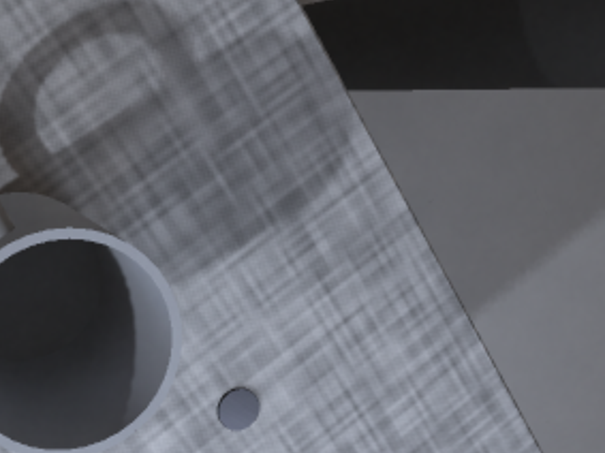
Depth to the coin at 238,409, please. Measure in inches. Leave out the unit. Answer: 14.7
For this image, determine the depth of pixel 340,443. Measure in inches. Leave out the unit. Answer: 15.7
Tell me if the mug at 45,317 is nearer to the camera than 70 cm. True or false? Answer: true
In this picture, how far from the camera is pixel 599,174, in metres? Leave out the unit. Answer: 1.319
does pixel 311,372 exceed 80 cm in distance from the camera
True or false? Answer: false
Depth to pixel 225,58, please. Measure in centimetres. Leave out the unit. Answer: 35.1
